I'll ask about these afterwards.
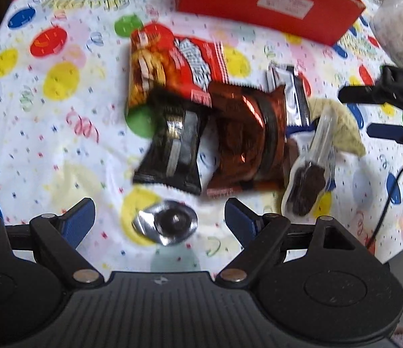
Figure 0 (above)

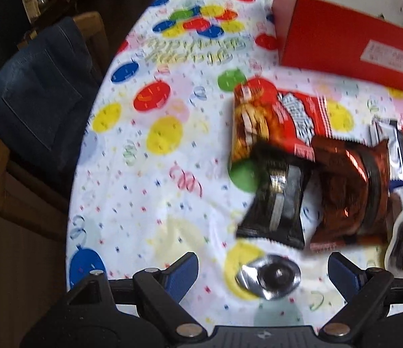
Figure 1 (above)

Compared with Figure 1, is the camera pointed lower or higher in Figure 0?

lower

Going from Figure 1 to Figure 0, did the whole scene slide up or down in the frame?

up

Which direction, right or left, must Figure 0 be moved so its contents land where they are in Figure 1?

right

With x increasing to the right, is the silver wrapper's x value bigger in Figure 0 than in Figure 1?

no

